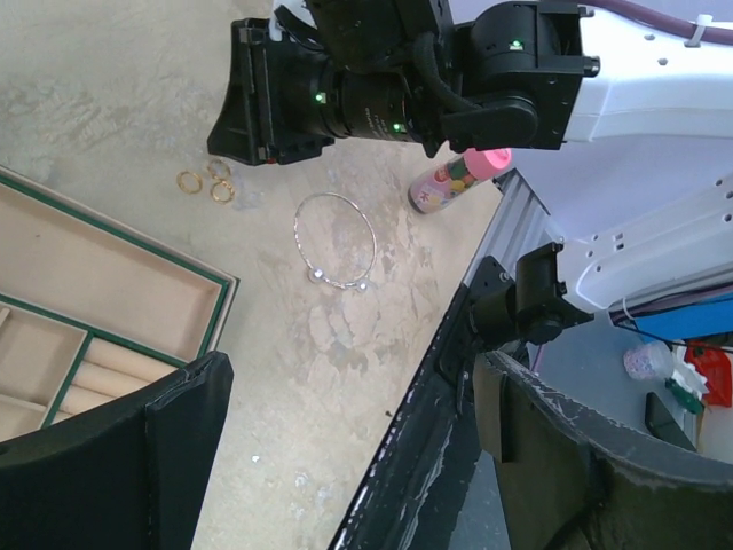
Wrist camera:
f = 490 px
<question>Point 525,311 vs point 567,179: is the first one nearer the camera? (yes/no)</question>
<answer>yes</answer>
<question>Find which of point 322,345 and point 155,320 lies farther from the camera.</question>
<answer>point 322,345</answer>
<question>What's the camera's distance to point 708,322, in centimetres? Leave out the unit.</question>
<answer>76.7</answer>
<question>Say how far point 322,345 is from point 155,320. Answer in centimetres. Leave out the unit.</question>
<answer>16.6</answer>
